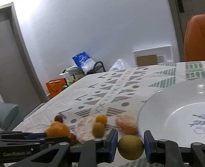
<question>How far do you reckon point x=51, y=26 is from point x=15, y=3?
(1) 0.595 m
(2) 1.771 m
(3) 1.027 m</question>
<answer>3</answer>
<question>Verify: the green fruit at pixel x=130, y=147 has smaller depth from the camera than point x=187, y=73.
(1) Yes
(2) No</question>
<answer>1</answer>
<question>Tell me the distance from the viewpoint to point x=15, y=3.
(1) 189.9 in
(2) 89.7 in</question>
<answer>2</answer>
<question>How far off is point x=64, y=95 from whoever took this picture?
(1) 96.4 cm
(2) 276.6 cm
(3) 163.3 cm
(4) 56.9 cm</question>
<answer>4</answer>
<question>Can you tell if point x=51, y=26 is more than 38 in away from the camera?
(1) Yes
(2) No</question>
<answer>1</answer>
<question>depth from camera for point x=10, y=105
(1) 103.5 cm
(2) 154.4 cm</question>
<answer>2</answer>
